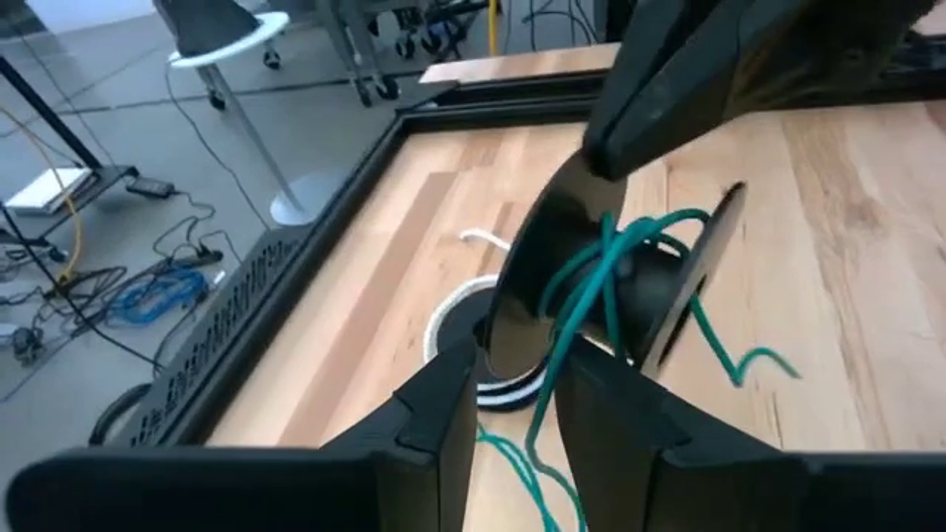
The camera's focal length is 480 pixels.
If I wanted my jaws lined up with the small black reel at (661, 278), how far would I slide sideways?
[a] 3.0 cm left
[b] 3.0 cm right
b
